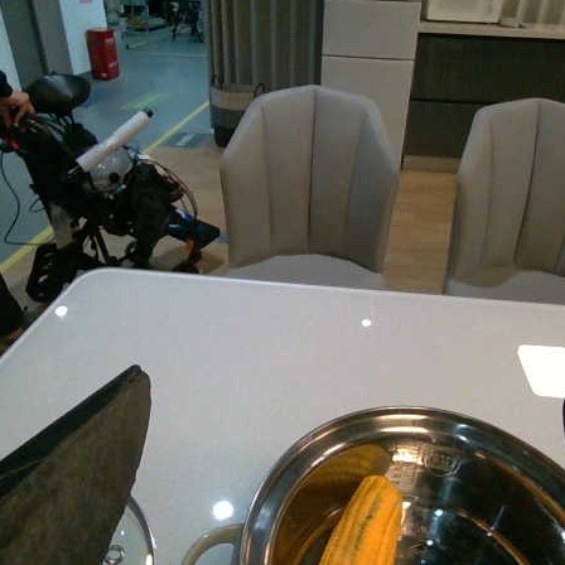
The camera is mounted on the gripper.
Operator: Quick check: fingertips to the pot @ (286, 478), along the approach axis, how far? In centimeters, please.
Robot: 15.1
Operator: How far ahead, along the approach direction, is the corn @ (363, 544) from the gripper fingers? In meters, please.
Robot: 0.124
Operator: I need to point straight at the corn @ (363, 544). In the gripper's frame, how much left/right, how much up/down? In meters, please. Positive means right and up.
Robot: 0.028, -0.248
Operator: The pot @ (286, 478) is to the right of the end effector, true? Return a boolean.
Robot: false
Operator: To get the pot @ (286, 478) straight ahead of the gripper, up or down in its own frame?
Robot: down
